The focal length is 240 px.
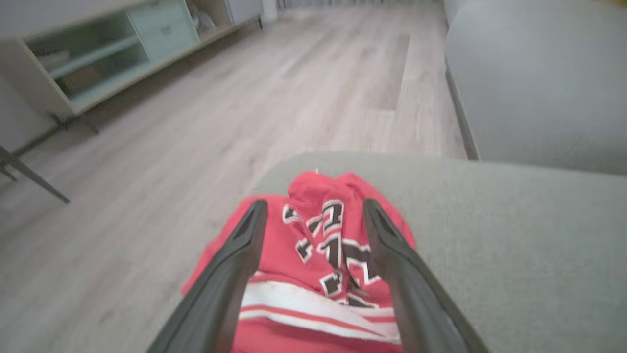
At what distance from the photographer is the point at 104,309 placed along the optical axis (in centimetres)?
57.7

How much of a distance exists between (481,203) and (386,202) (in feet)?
0.304

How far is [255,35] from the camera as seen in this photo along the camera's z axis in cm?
229.5

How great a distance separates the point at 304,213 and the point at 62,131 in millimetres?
1888

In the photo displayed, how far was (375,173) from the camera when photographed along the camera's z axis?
0.284 meters

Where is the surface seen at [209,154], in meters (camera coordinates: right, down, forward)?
(-0.435, -0.137, 0.995)

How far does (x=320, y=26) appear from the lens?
2290mm

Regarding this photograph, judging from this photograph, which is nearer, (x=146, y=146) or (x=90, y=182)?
(x=90, y=182)

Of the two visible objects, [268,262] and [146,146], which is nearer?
[268,262]

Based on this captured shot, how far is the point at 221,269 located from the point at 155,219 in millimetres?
861

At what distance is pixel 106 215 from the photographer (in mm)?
809

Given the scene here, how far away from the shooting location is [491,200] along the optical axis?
23.0 cm

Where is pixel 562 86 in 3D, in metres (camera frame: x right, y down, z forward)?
(0.462, -0.188, 0.419)

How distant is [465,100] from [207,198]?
3.057ft

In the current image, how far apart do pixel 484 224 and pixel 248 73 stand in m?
1.693

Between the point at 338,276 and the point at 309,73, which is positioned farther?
the point at 309,73

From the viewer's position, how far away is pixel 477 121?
2.145 ft

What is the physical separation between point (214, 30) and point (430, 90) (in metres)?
1.829

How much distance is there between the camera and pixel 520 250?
0.613 feet

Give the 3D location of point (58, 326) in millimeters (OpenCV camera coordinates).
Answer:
(-641, 351, 555)

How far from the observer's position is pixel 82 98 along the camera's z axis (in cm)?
120.2

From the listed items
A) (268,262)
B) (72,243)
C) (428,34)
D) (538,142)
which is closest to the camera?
(268,262)

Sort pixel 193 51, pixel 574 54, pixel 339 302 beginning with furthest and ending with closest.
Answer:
pixel 193 51, pixel 574 54, pixel 339 302
